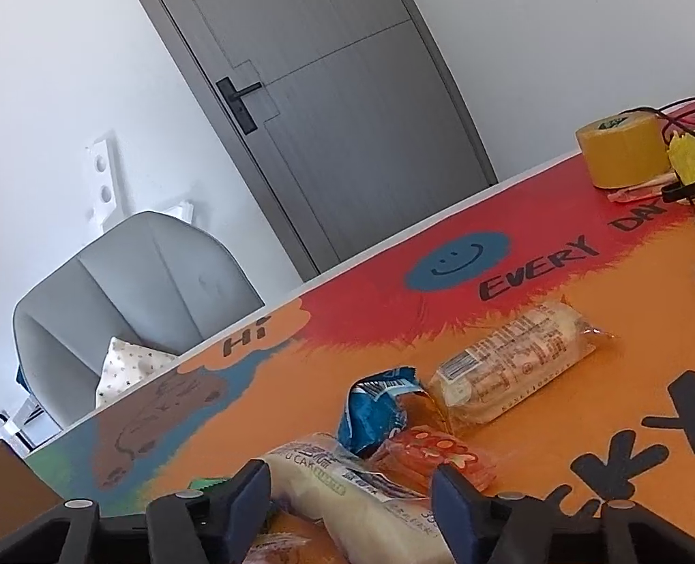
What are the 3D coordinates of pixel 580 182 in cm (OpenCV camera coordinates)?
(21.1, -9.6, 42.8)

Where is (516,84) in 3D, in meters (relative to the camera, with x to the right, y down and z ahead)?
(0.473, -0.572, 1.319)

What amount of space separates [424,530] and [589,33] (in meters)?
1.038

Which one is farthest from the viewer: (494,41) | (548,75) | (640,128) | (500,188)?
(494,41)

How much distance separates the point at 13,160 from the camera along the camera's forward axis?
5.350 feet

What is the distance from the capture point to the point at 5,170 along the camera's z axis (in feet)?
5.370

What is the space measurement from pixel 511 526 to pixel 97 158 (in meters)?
1.896

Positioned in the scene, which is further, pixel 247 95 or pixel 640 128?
pixel 247 95

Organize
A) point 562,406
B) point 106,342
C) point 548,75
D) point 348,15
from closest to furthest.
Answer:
point 562,406 < point 106,342 < point 548,75 < point 348,15

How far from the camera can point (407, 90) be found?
177.3cm

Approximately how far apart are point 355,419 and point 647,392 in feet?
0.457

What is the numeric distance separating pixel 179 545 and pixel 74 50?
1992mm

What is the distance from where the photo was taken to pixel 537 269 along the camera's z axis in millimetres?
332

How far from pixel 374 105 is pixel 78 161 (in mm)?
1106

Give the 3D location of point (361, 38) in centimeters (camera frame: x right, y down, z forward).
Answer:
(5.1, -88.4, 169.2)

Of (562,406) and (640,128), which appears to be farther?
(640,128)

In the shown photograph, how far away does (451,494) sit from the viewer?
0.332ft

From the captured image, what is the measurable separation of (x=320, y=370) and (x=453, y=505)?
10.18 inches

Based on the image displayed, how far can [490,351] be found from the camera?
0.781 feet

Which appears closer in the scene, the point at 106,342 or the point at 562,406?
the point at 562,406

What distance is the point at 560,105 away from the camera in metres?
1.153

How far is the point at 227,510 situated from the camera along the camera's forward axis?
0.297 feet

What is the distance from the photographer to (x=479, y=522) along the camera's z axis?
0.087 meters
